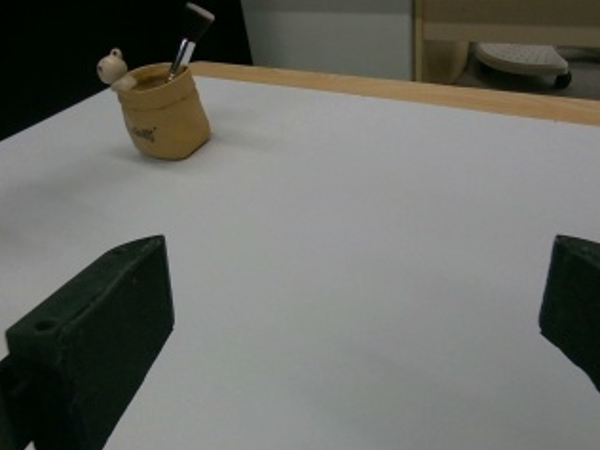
<question>Find the distance between the spot at (x=380, y=255) and the camera. Round it.</question>
<answer>0.28m</answer>
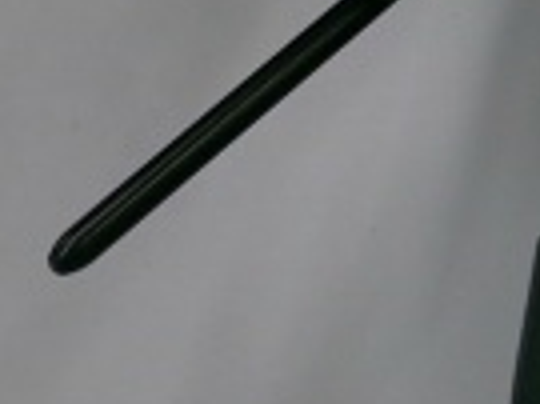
<question>Find the distance between the spot at (x=198, y=386) and the camera. Round it.</question>
<answer>0.20m</answer>
